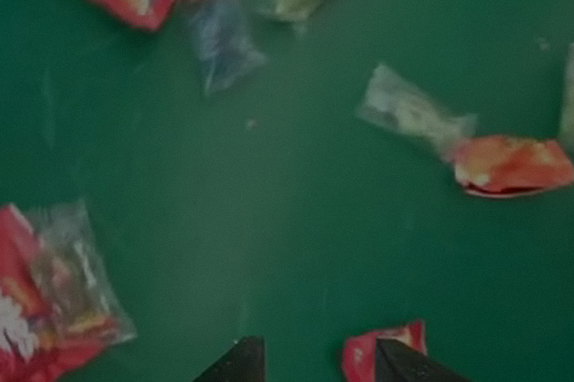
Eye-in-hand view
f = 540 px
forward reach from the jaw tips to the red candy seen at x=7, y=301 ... 5 in
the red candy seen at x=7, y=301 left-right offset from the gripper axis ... left 5 in
